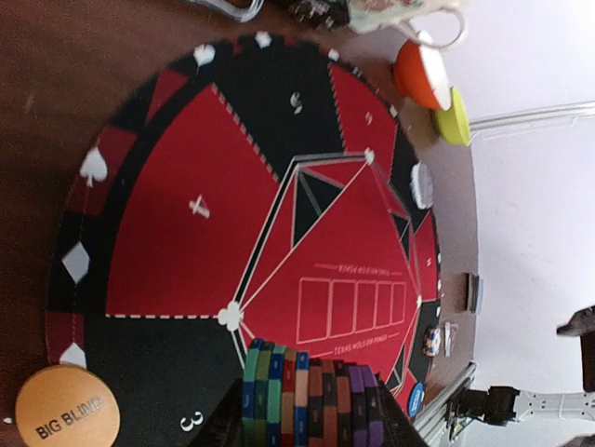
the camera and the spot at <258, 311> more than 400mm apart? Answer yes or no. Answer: no
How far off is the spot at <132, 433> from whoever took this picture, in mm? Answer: 113
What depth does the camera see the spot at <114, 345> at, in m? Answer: 0.115
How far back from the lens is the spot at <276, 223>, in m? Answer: 0.198
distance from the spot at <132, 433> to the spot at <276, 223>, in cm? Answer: 14.8
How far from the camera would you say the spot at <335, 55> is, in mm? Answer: 268
